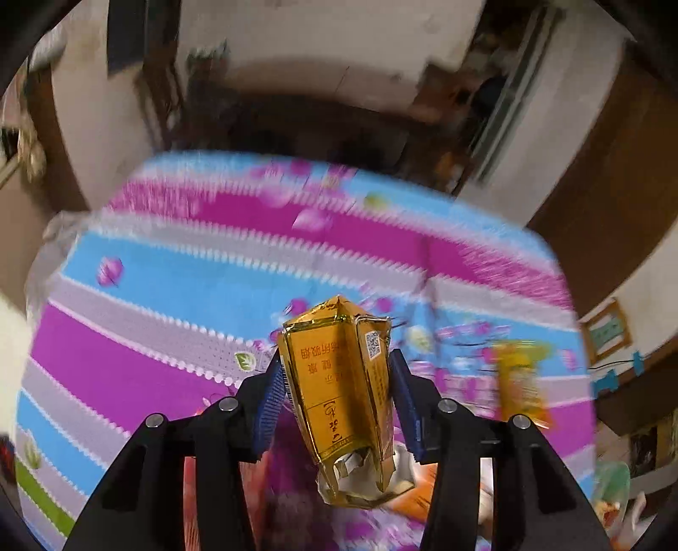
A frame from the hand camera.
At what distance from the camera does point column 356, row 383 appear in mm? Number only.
100
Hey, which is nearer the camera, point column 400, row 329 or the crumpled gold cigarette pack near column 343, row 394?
crumpled gold cigarette pack near column 343, row 394
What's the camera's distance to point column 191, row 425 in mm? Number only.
66
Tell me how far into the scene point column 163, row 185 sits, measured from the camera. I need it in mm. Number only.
302
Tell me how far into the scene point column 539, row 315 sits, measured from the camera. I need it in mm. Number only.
299
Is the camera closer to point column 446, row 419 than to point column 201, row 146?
Yes
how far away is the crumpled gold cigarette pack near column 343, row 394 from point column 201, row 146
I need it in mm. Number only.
1609
